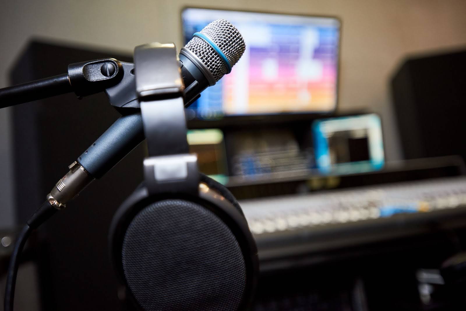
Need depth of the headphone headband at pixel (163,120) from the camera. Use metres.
0.381
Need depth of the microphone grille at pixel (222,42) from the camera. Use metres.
0.444
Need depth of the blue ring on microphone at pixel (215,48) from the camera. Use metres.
0.438
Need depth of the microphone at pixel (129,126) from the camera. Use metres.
0.426
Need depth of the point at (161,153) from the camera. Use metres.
0.379
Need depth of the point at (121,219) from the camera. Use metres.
0.384
